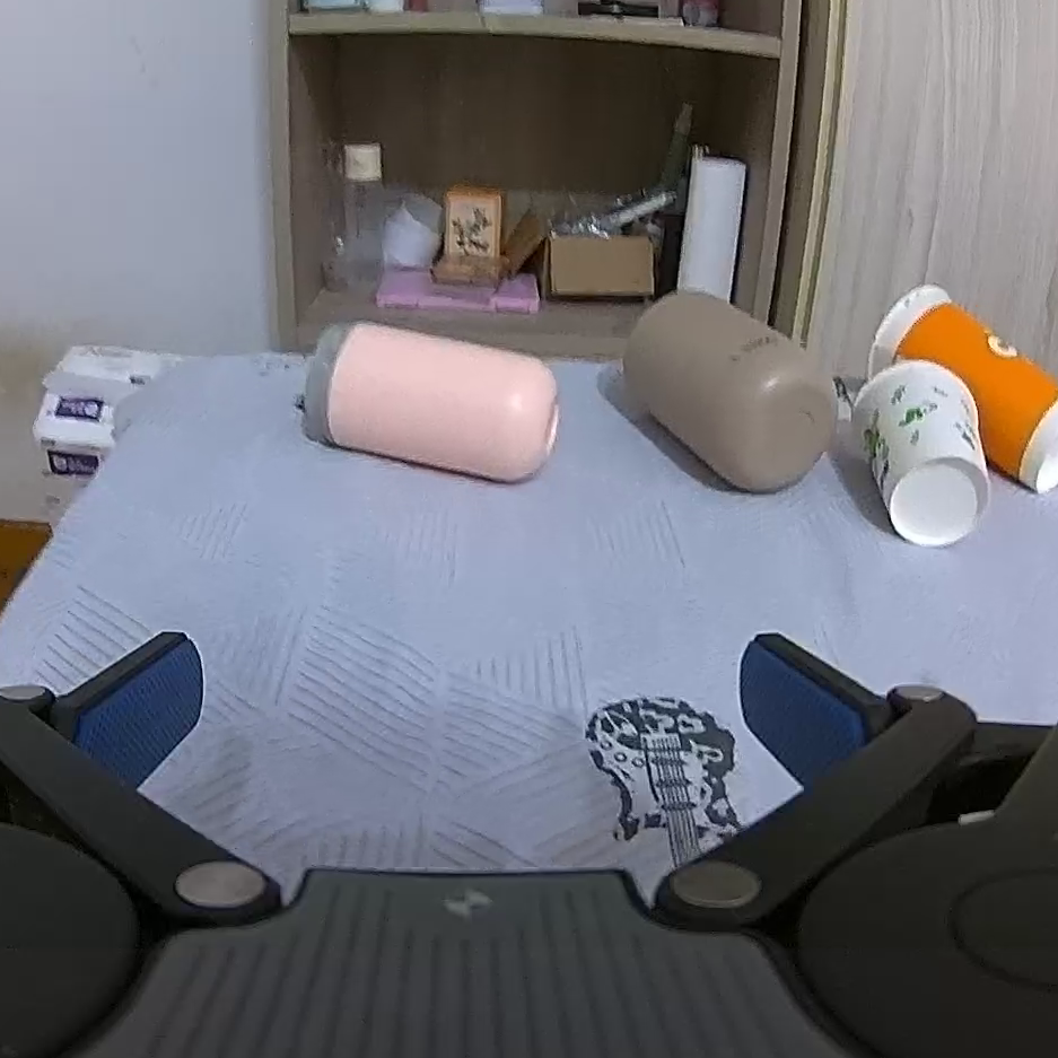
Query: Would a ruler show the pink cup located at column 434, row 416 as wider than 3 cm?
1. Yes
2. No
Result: 1.
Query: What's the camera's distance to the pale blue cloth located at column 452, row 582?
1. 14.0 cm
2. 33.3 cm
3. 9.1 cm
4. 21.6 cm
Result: 2.
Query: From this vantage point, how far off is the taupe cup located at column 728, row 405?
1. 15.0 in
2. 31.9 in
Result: 1.
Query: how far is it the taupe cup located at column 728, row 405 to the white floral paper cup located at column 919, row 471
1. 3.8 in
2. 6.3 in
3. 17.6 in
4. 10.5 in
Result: 1.
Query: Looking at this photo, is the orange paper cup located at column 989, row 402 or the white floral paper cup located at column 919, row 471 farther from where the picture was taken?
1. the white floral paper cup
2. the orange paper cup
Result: 2.
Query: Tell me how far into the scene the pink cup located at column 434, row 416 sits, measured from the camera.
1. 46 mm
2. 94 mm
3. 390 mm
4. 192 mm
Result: 3.
